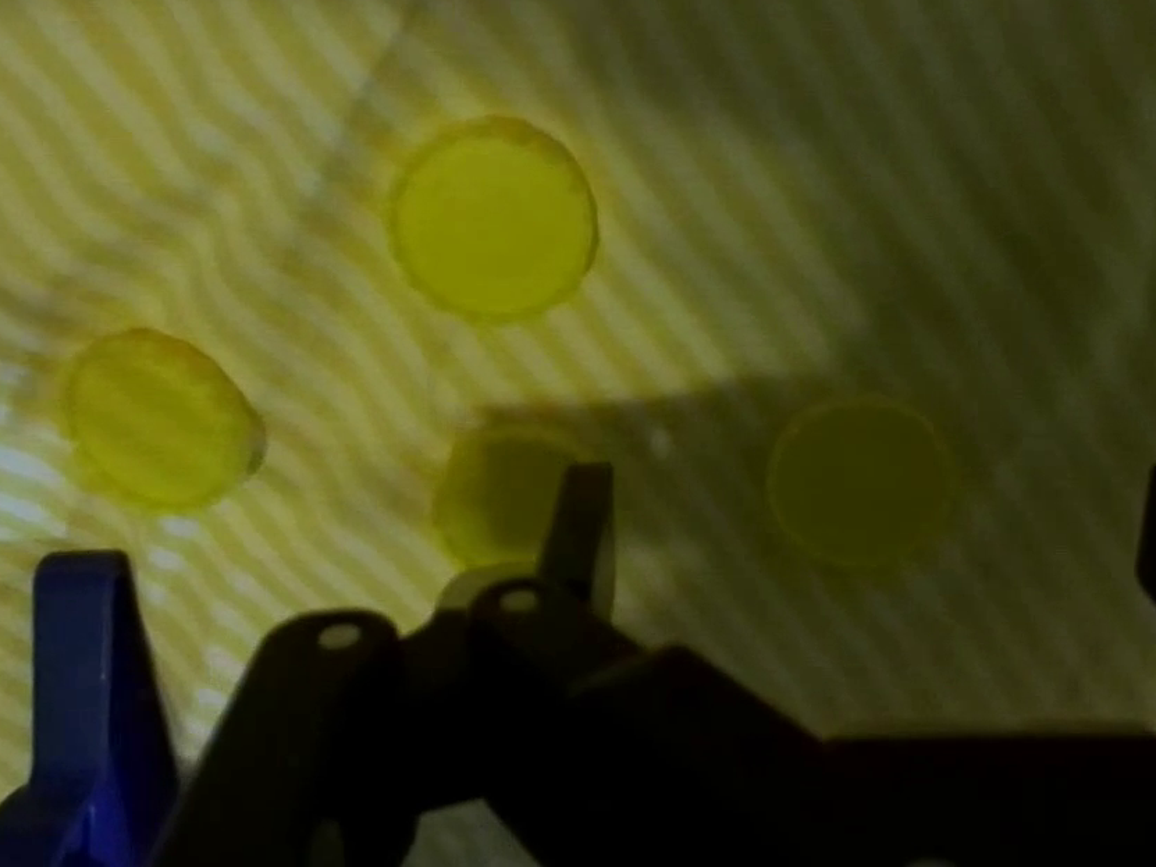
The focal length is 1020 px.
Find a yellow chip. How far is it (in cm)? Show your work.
Position in the image: (494, 203)
Opposite edges: (391, 240), (593, 200)
Size in the image = √((593 - 391)² + (240 - 200)²) = 206 px
Actual size ≈ 3.2 cm
Distance = focal length × actual size / size in the image = 1020 × 3.2 / 206 = 15.8 cm
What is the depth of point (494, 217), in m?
0.159
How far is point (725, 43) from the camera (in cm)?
14.8
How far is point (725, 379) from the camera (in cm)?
17.1
